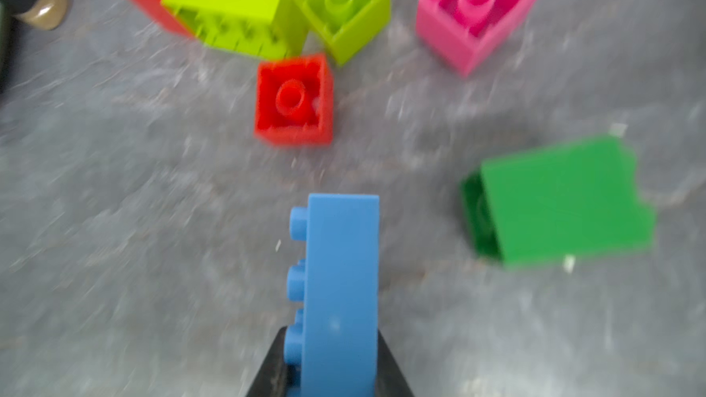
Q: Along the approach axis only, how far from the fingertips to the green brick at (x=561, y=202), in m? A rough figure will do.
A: 0.01 meters.
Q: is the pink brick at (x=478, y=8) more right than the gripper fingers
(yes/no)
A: Yes.
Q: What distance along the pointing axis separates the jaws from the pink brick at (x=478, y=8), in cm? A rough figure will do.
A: 7 centimeters.
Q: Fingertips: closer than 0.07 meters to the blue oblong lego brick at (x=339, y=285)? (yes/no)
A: Yes.
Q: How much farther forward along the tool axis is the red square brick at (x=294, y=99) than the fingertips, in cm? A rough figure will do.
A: 6 centimeters.
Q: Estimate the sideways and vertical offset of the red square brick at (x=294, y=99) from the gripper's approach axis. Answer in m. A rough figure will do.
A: Left by 0.01 meters, up by 0.07 meters.
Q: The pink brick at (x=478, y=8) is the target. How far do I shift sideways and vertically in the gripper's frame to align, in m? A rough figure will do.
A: Right by 0.06 meters, up by 0.10 meters.
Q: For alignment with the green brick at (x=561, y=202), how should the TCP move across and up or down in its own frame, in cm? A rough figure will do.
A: Right by 7 centimeters, up by 5 centimeters.
